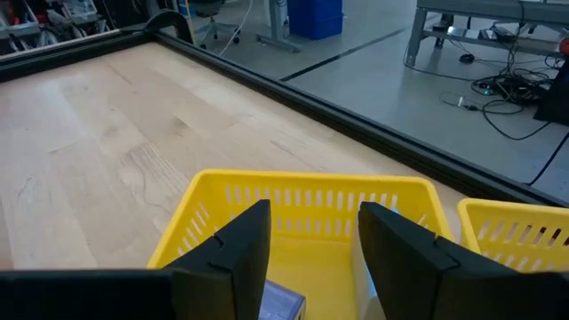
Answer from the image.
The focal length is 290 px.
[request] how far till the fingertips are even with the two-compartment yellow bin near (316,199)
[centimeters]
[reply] 7.3 centimeters.
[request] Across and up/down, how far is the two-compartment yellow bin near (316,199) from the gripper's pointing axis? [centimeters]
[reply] Right 1.0 centimeters, then down 3.4 centimeters.
